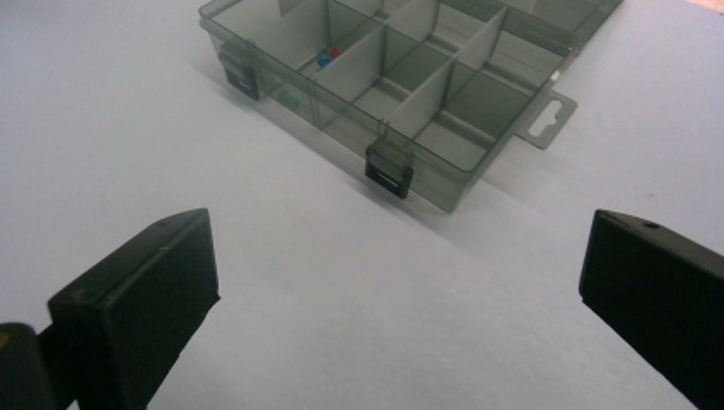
- The surface at [535, 168] or the surface at [526, 366]: which one is nearer the camera?
- The surface at [526, 366]
- How far does the camera sit from the surface at [560, 140]?
- About 229 millimetres
- Judging by depth only, is the surface at [437, 330] nearer to the viewer than the surface at [601, 115]?
- Yes
- How much distance separates the camera from the surface at [110, 125]?
- About 233 millimetres
- What's the range from the camera to the surface at [57, 87]?
- About 249 millimetres
